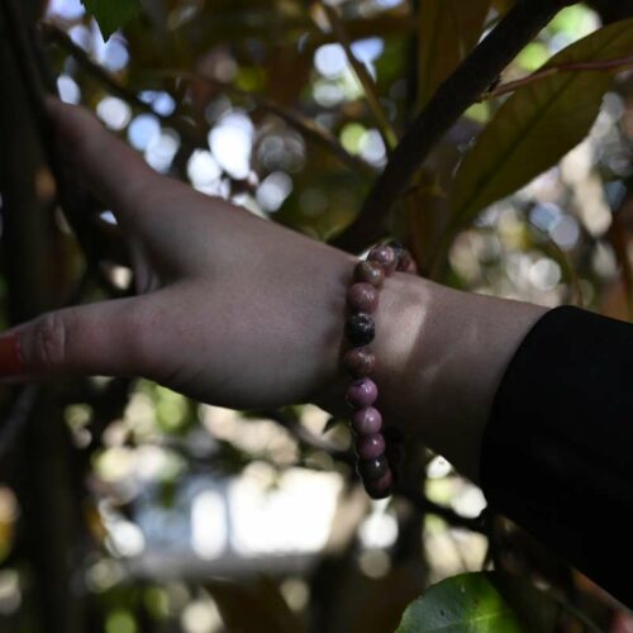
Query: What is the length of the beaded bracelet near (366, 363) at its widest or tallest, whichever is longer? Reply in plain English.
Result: The physical length of the beaded bracelet near (366, 363) comes to roughly 6.8cm.
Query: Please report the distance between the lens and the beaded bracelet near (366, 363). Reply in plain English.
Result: Measured from the camera, the beaded bracelet near (366, 363) is 40.4cm away.
